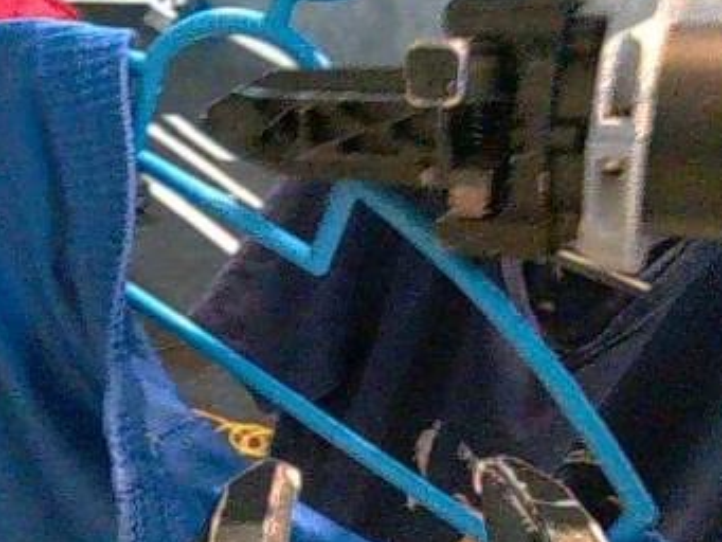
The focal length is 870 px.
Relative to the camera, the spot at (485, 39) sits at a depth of 21.0 cm.
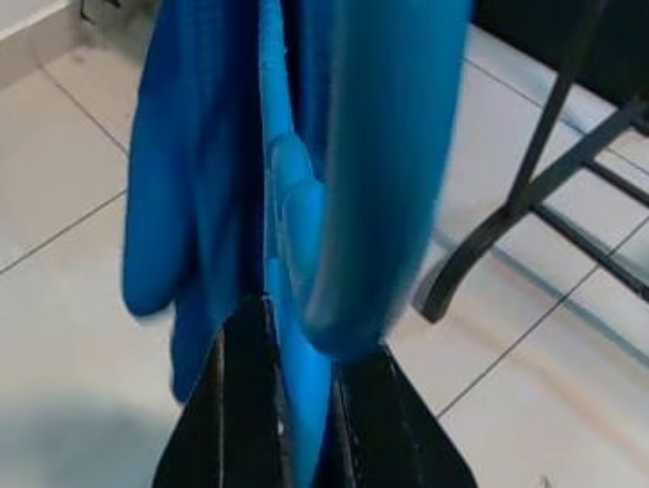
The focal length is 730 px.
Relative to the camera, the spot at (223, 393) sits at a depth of 7.3 cm.
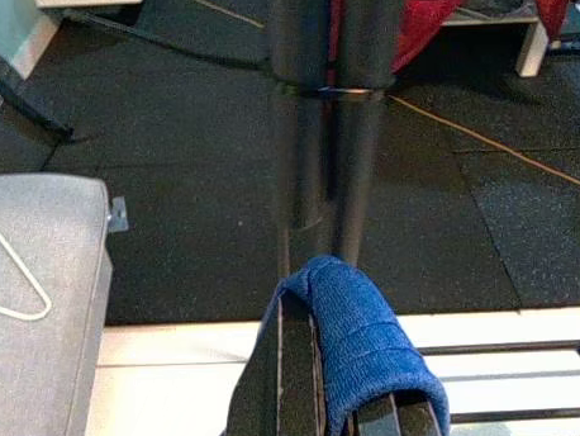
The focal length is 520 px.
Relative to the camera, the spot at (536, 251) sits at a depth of 113.7 cm.
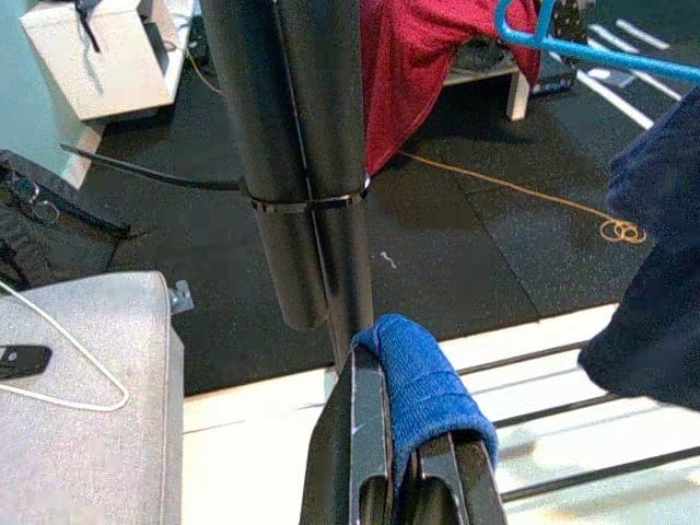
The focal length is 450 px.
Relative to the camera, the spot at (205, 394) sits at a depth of 98.0 cm.
